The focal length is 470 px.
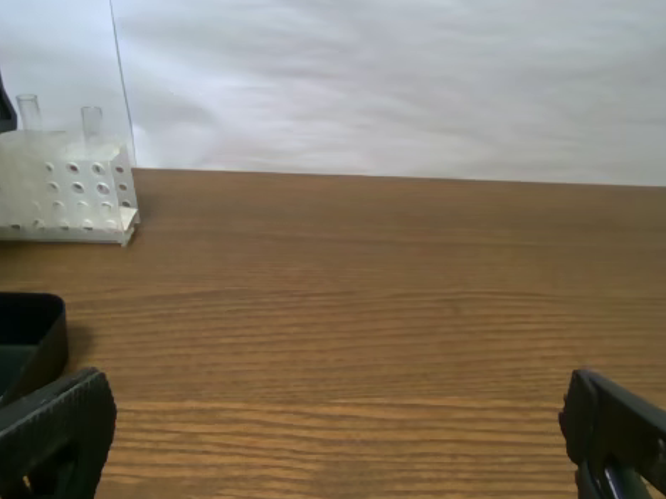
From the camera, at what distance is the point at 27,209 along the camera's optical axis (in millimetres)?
436

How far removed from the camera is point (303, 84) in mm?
571

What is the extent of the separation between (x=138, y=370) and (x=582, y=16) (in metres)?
0.603

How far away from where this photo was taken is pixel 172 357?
0.335m

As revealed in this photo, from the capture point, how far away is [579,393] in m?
0.088

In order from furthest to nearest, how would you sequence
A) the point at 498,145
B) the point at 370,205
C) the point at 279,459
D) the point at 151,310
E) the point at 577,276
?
the point at 498,145
the point at 370,205
the point at 577,276
the point at 151,310
the point at 279,459

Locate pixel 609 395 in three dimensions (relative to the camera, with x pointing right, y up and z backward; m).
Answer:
(0.049, -0.026, -0.080)

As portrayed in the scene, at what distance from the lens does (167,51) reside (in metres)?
0.541

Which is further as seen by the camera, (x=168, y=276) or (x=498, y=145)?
(x=498, y=145)

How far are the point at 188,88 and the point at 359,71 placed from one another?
208 millimetres

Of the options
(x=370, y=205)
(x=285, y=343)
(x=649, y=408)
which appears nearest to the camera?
(x=649, y=408)

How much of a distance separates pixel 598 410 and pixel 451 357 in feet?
0.918

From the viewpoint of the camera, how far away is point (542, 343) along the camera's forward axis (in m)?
0.372

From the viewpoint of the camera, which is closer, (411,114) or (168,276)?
(168,276)

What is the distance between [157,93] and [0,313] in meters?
0.341

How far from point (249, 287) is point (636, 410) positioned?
1.183 feet

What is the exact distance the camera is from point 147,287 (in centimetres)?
40.3

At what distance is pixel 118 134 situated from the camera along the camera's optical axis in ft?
1.933

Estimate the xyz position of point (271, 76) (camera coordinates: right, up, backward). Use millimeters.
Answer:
(-74, 209, -564)

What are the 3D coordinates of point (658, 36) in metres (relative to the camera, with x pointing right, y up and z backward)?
(0.397, 0.261, -0.560)

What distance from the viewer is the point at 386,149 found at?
623mm

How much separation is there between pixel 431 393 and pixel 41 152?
1.268 ft
